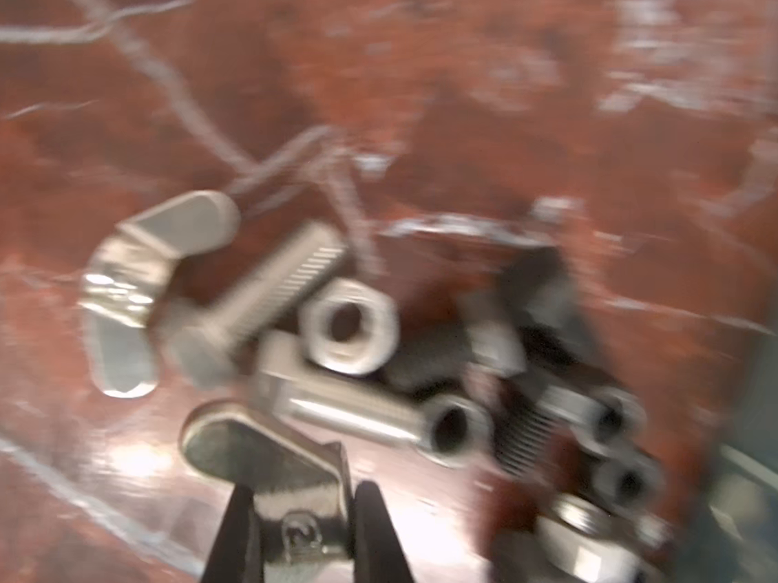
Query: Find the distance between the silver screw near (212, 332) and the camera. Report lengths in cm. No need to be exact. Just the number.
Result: 12
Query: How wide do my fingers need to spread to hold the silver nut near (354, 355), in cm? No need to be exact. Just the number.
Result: 3
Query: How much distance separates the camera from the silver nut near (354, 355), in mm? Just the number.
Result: 130
